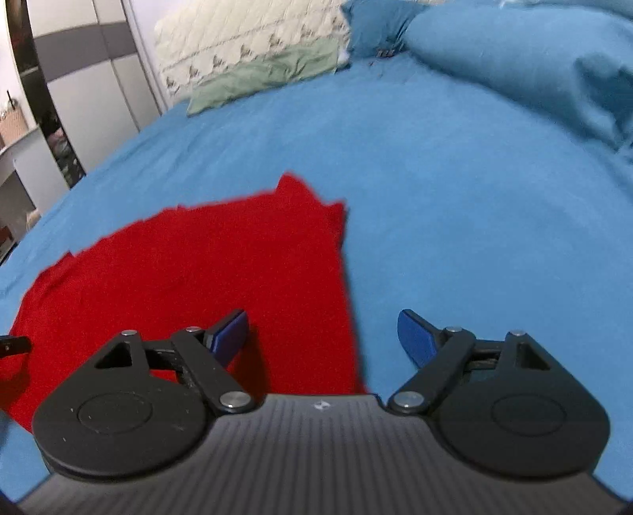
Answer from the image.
nearer to lens (the surface at column 432, row 46 / the surface at column 334, row 482)	The surface at column 334, row 482
the surface at column 528, row 346 z-depth	7.0 cm
camera range to the surface at column 107, row 220	32.0 cm
the surface at column 475, row 79 distance from viewpoint	40.6 cm
the surface at column 528, row 346 ↔ the surface at column 475, row 79 distance	52.2 cm
camera proximity the surface at column 272, row 35 vs the surface at column 300, row 481	The surface at column 300, row 481
Euclidean distance the surface at column 300, row 481 to the surface at column 107, row 220	41.0 cm
